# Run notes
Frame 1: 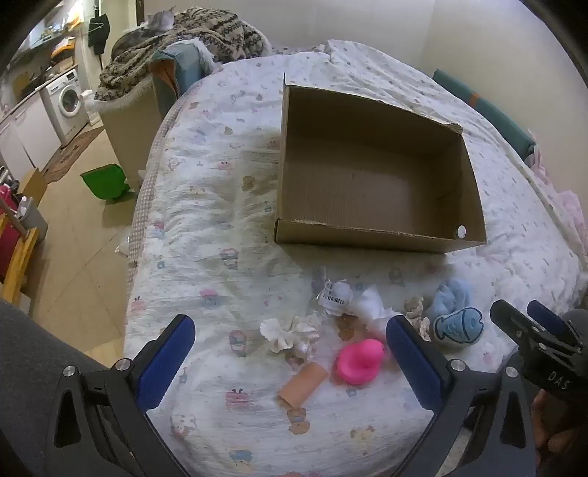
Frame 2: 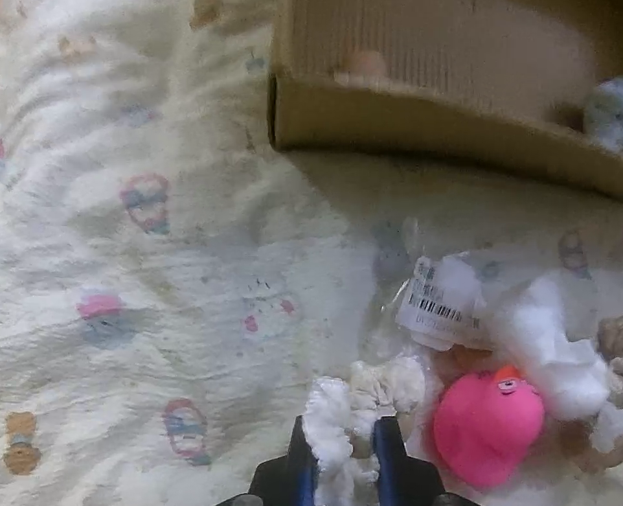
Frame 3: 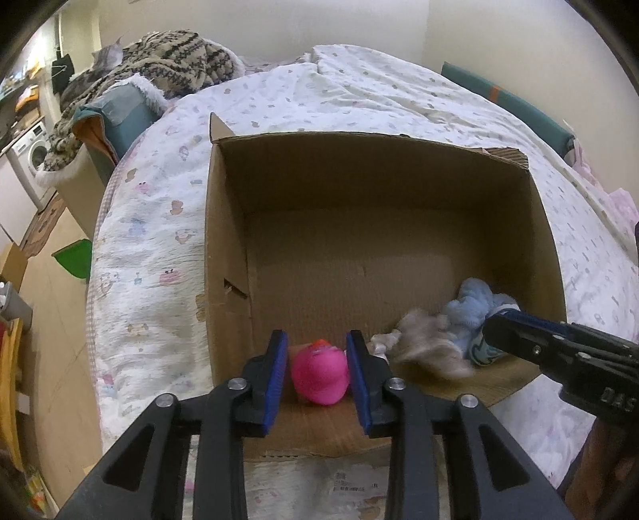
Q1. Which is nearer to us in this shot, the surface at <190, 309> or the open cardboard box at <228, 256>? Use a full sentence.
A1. Out of the surface at <190, 309> and the open cardboard box at <228, 256>, closest to the camera is the open cardboard box at <228, 256>.

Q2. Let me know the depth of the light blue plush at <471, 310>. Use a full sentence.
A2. The estimated depth of the light blue plush at <471, 310> from the camera is 19 centimetres.

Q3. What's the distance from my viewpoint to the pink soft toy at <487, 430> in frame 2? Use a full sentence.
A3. The range from the camera to the pink soft toy at <487, 430> in frame 2 is 12 centimetres.

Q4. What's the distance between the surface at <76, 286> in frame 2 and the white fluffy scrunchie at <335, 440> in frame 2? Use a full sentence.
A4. The white fluffy scrunchie at <335, 440> in frame 2 lies at a distance from the surface at <76, 286> in frame 2 of about 12 centimetres.

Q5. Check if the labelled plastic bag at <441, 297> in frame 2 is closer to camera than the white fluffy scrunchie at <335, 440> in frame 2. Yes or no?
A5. no

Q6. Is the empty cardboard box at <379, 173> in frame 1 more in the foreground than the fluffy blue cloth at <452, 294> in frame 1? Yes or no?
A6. no

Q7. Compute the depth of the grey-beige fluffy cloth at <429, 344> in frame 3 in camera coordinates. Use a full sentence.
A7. The distance between the camera and the grey-beige fluffy cloth at <429, 344> in frame 3 comes out to 19 centimetres.

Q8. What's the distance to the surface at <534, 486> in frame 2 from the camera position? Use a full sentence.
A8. The surface at <534, 486> in frame 2 sits 14 centimetres from the camera.

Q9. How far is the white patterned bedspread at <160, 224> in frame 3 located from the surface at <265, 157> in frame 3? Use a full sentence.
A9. In the real scene, the white patterned bedspread at <160, 224> in frame 3 and the surface at <265, 157> in frame 3 are separated by 20 centimetres, point to point.

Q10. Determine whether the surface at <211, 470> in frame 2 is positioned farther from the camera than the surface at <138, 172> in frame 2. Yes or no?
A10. no

